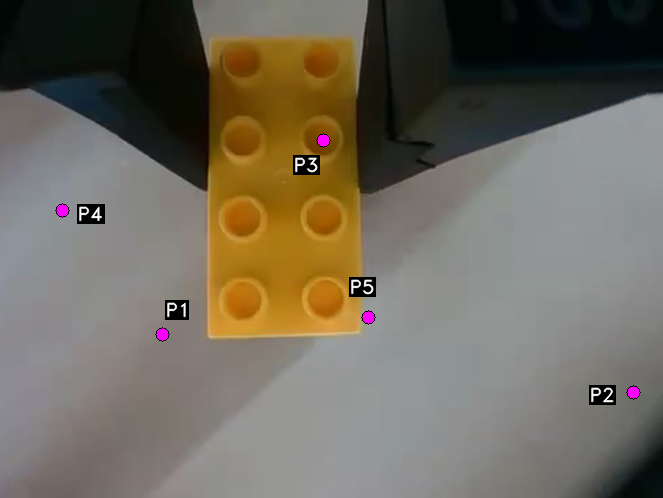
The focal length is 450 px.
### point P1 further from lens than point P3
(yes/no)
Yes

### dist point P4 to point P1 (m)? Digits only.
0.052

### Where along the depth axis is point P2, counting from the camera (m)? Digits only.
0.153

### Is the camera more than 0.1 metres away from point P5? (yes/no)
Yes

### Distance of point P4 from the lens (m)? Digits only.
0.146

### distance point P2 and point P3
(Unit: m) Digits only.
0.140

